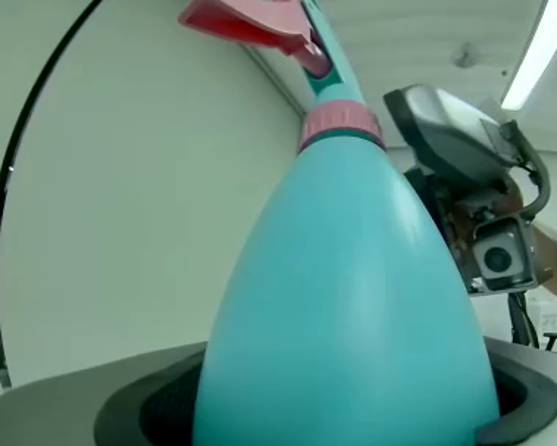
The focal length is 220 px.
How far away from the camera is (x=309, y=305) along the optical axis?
46 mm

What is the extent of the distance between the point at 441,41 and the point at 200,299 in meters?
2.475

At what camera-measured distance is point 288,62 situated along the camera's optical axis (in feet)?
5.077

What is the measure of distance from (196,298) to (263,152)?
1.105 metres

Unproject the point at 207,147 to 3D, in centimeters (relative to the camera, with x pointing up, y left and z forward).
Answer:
(41.8, 40.7, 125.3)

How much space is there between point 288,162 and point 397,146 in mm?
1549

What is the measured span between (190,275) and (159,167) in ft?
1.836

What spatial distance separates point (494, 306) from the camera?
1.666m

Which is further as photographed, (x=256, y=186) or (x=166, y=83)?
(x=256, y=186)

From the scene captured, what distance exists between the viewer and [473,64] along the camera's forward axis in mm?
923

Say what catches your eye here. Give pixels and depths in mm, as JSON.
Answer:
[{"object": "bottle", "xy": [344, 355], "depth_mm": 40}]

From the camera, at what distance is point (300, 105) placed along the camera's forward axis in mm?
2012

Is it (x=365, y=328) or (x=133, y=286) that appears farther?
(x=133, y=286)

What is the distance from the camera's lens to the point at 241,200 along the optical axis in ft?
4.945

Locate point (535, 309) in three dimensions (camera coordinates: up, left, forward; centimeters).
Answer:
(-89.8, -251.0, 119.6)

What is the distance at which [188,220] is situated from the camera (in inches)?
46.28

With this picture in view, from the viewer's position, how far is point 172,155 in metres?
1.078
